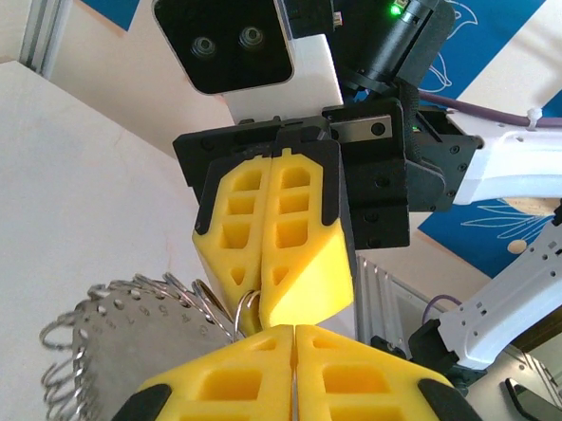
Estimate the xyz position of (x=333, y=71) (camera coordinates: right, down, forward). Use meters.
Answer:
(0.022, -0.059, 0.156)

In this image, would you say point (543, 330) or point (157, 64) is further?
point (543, 330)

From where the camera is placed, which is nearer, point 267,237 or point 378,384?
point 378,384

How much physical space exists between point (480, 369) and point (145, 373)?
46.3 cm

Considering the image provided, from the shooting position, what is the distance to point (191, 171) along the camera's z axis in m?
0.171

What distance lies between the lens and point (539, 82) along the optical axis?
593 millimetres

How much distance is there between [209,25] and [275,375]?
112 millimetres

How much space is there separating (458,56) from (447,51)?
21mm

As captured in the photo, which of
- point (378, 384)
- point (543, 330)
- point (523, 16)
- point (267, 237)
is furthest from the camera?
point (543, 330)

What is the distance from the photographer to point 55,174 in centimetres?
49.8

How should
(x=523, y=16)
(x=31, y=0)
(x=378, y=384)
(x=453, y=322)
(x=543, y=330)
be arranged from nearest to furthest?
(x=378, y=384)
(x=453, y=322)
(x=523, y=16)
(x=31, y=0)
(x=543, y=330)

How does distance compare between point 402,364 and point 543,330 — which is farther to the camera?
point 543,330

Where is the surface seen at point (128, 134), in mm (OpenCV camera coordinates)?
(-266, -134, 653)

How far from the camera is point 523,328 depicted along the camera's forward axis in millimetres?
425

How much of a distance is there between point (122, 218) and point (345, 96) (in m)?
0.391

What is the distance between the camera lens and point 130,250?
479mm

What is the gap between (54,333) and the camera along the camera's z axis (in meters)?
0.359

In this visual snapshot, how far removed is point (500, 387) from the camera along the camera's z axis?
2.403 ft

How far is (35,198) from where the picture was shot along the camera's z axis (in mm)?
455

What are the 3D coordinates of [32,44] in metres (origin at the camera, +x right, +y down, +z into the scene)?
(-0.430, -0.289, 0.645)

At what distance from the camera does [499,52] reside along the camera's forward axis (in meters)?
0.580

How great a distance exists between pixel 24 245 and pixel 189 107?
0.384 m

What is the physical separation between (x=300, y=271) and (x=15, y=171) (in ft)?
1.630
